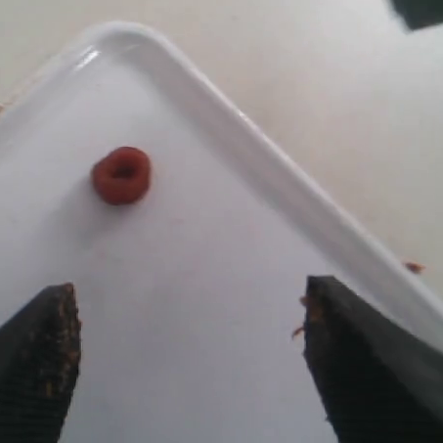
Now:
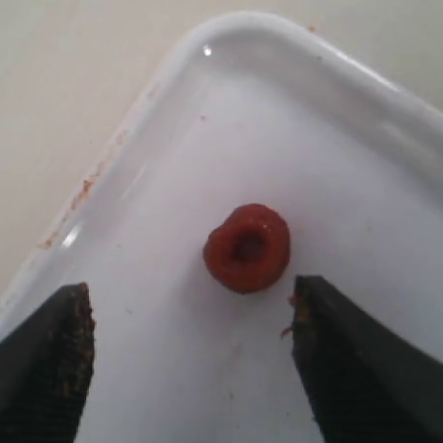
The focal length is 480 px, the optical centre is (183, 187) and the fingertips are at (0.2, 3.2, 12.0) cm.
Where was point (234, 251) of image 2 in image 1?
[115, 171]
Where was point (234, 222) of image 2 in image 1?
[117, 153]
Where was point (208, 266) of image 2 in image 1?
[93, 180]
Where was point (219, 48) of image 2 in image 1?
[117, 42]
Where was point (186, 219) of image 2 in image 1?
[74, 153]
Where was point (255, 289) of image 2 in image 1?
[126, 201]
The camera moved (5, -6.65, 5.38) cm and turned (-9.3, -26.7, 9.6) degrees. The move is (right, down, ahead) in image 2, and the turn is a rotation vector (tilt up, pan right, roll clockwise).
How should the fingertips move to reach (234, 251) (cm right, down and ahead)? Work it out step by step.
Match in image 1: (115, 171)
Lens distortion: small
Without the rotation = (115, 171) rotated by (9.3, 26.7, -9.6) degrees = (336, 81)
Disparity in y = 81 - 251 = -170 px
Pixels from centre = 81 - 187 = -106 px
Depth = (focal length × move down - pixels from centre × move ahead) / disparity = (480 × (-6.65) - (-106) × 5.38) / (-170) = (-3192 - (-570.28)) / (-170) = -2621.72 / (-170) = 15.4 cm
Right of the camera = (x - centre x) × depth / focal length = (234 - 183) × 15.4 / 480 = 1.6 cm
Down from the camera = (y - centre y) × depth / focal length = (251 - 187) × 15.4 / 480 = 2.1 cm
Offset = (right, down, depth) - fingertips = (1.6, 2.1, 15.4) - (0.2, 3.2, 12.0) = (1.4, -1.1, 3.4) cm
Is that point where the fingertips would close? no
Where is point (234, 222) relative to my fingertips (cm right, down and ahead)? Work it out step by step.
Match in image 1: (117, 153)
Lens distortion: small
Without the rotation = (117, 153) rotated by (9.3, 26.7, -9.6) degrees = (335, 61)
Disparity in y = 61 - 222 = -161 px
Pixels from centre = 61 - 187 = -126 px
Depth = (focal length × move down - pixels from centre × move ahead) / disparity = (480 × (-6.65) - (-126) × 5.38) / (-161) = (-3192 - (-677.88)) / (-161) = -2514.12 / (-161) = 15.6 cm
Right of the camera = (x - centre x) × depth / focal length = (234 - 183) × 15.6 / 480 = 1.7 cm
Down from the camera = (y - centre y) × depth / focal length = (222 - 187) × 15.6 / 480 = 1.1 cm
Offset = (right, down, depth) - fingertips = (1.7, 1.1, 15.6) - (0.2, 3.2, 12.0) = (1.5, -2.1, 3.6) cm
Is that point where the fingertips would close? no
